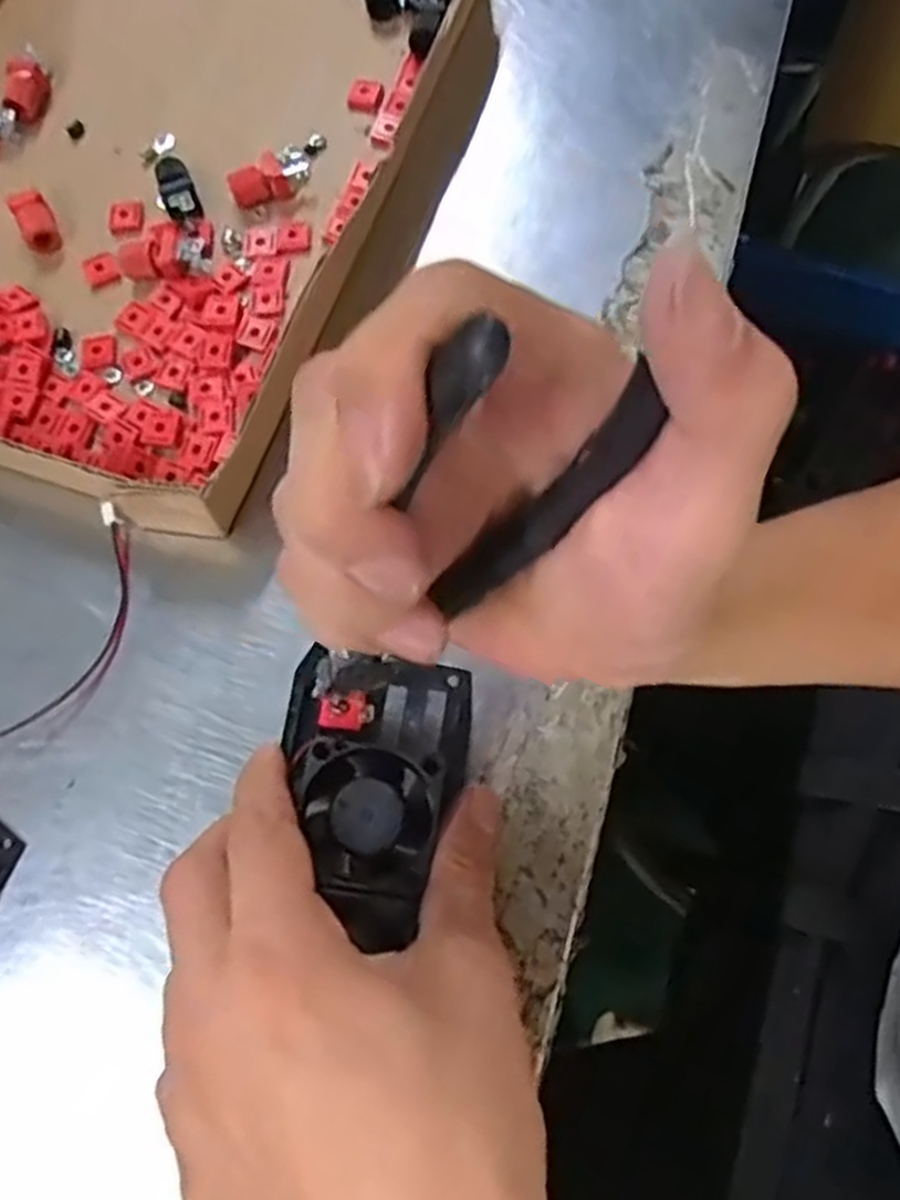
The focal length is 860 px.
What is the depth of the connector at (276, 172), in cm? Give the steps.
Endpoints: (227, 185), (327, 146)
Actual span: about 4.4 cm
Span in pixels = sqrt((327 - 227)^2 + (185 - 146)^2) = 107 px
Depth = focal length * actual span / span in pixels = 860 * 4.4 / 107 = 35.4 cm
